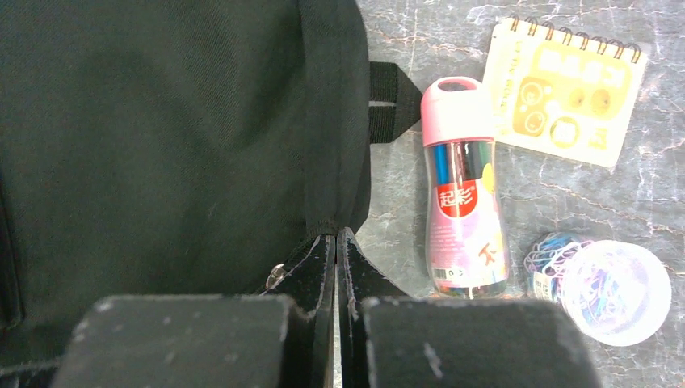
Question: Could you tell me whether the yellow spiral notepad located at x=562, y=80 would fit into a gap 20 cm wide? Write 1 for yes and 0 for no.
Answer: 1

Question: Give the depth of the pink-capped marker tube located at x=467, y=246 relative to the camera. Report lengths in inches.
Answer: 8.0 in.

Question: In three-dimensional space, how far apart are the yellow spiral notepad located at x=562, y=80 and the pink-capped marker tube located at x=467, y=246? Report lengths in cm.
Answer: 13.7 cm.

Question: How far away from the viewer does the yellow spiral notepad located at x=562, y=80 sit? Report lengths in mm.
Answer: 236 mm.

